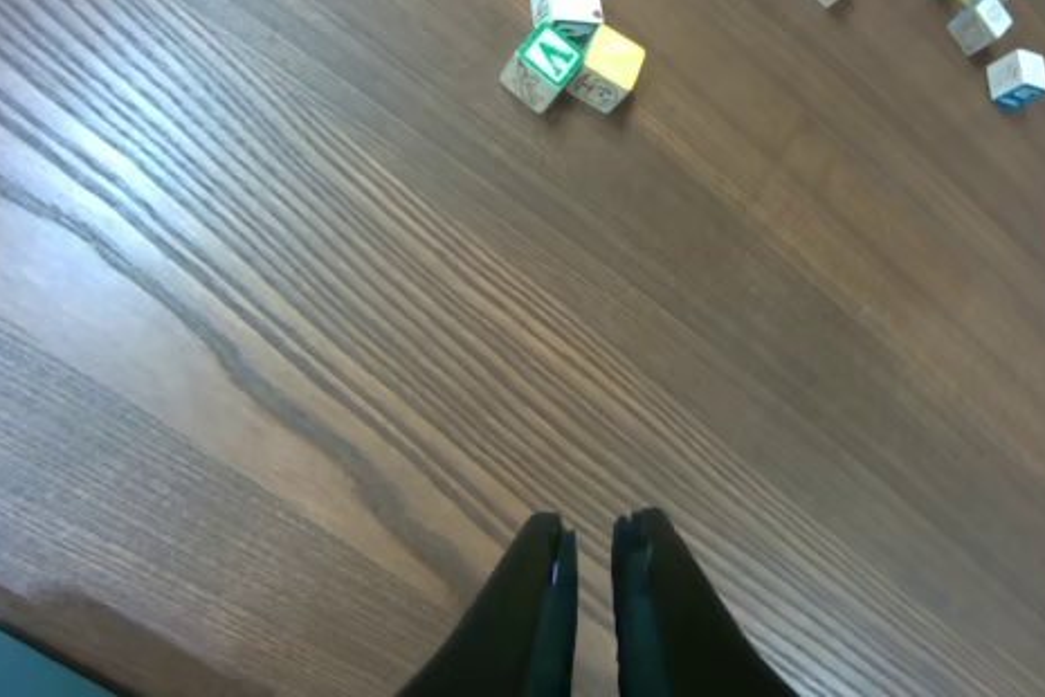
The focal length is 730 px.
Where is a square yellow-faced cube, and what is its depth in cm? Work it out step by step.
Position in the image: (605, 82)
Edge pixels: (591, 105), (625, 36)
Size in pixels = √((625 - 591)² + (105 - 36)²) = 77 px
Real size ≈ 4.1 cm
Distance from the camera = focal length × real size / size in pixels = 730 × 4.1 / 77 = 38.9 cm
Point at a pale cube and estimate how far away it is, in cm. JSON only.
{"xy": [1019, 86], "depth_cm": 55.6}
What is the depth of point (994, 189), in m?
0.552
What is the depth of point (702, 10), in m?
0.471
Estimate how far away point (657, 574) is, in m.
0.074
